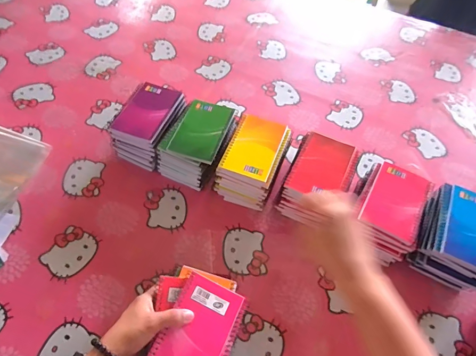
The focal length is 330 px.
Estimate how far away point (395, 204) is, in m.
0.53
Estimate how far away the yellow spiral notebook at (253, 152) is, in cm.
56.6
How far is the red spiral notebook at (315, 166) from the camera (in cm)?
55.1
